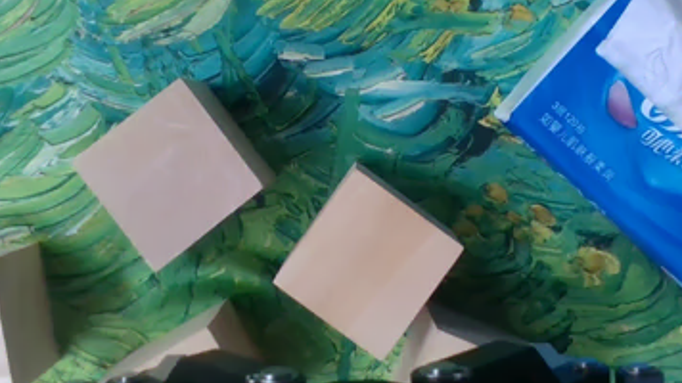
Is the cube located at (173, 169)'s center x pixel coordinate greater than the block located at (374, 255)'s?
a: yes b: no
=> b
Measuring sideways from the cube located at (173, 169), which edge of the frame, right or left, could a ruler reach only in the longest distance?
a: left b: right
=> b
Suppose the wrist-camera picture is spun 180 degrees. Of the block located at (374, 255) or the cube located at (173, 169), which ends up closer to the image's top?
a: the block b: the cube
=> a
